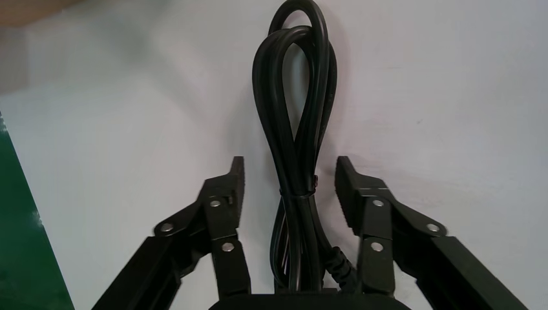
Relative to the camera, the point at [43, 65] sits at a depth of 22.5cm.
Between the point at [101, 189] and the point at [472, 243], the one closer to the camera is the point at [472, 243].
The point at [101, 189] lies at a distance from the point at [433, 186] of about 26.0cm.
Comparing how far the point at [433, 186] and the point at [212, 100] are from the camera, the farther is the point at [212, 100].
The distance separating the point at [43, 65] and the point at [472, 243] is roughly 33.2cm.
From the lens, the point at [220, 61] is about 17.6cm away.
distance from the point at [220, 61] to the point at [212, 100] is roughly 2.6cm
